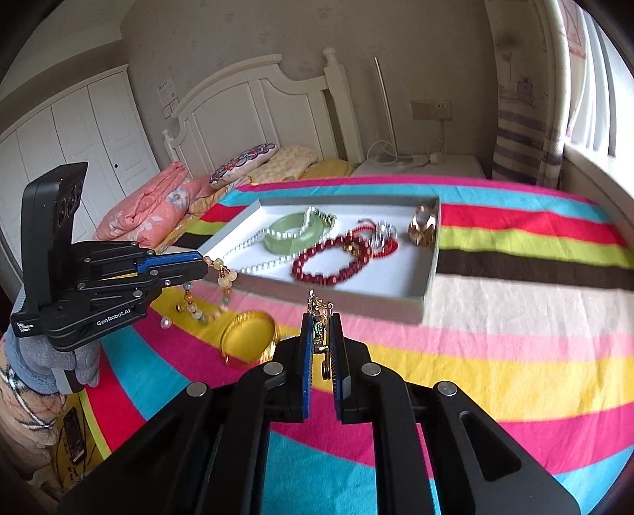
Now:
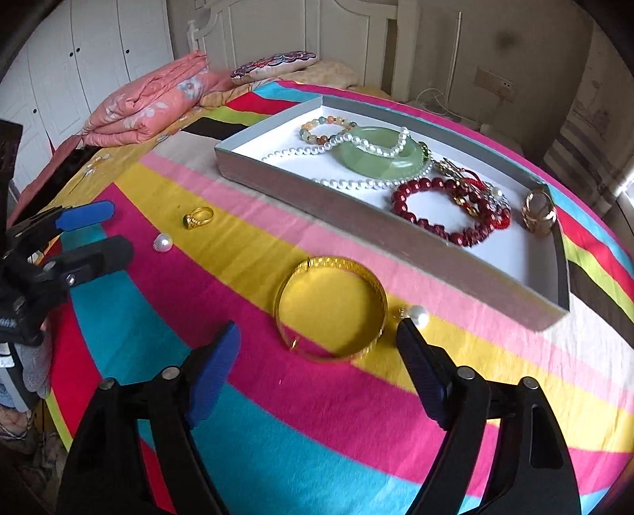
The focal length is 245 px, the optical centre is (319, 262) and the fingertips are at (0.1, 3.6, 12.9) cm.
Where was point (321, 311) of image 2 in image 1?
[247, 342]
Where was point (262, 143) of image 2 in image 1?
[220, 248]
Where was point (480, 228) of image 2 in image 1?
[354, 264]
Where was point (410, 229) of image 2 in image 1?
[296, 286]
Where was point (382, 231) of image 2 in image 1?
[283, 291]
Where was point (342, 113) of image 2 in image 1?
[275, 208]
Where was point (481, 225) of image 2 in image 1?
[356, 261]
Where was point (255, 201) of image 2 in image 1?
[216, 289]
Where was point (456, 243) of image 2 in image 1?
[330, 283]
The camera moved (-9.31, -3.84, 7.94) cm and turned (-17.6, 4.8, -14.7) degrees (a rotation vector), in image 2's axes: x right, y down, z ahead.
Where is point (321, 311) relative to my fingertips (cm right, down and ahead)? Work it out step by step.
Match in image 1: (247, 342)
Lens distortion: too large to triangulate
Depth by eye ≈ 13.0 cm
Right of the camera = (x - centre x) * depth / focal length = (321 - 319) * 13.0 / 245 = 0.1 cm
Down from the camera = (y - centre y) * depth / focal length = (311 - 262) * 13.0 / 245 = 2.6 cm
Offset = (right, down, depth) - fingertips = (0.1, 2.6, 13.0) - (0.1, 3.6, 12.9) = (0.0, -1.0, 0.1) cm
Would closing now pinch that exact spot? yes
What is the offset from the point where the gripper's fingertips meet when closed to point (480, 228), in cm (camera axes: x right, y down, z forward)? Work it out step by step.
Match in image 1: (354, 264)
Lens distortion: too large to triangulate
Depth by eye ≈ 14.4 cm
Right of the camera ≈ 11.4 cm
Down from the camera ≈ -2.4 cm
Offset = (right, down, depth) - fingertips = (11.4, -2.4, 14.4) - (0.1, 3.6, 12.9) = (11.3, -6.0, 1.5) cm
Would closing now pinch that exact spot? no
